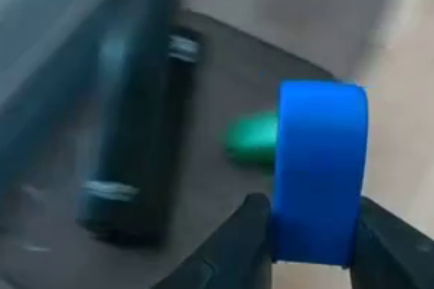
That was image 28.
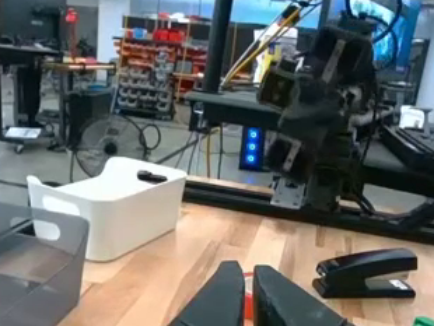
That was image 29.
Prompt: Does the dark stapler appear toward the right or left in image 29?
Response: right

